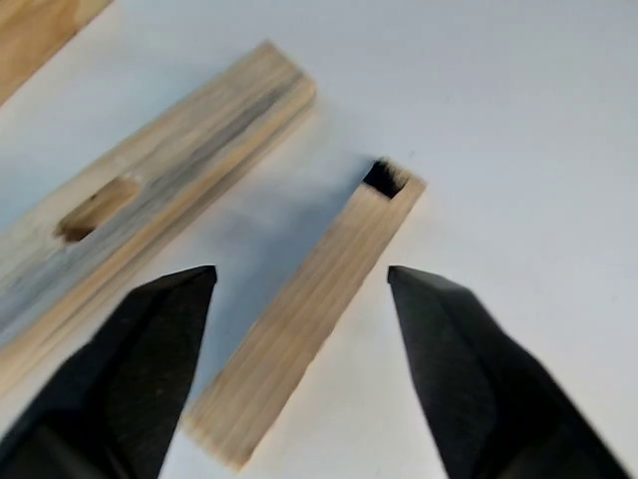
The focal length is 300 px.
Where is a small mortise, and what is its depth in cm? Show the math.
Position in the image: (98, 209)
Opposite edges: (88, 198), (106, 220)
Size in pixels = sqrt((106 - 88)^2 + (220 - 198)^2) = 28 px
True size ≈ 1.2 cm
Depth = focal length * true size / size in pixels = 300 * 1.2 / 28 = 12.9 cm
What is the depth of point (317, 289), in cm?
12.2
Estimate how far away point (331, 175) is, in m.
0.16
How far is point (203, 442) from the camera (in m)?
0.10
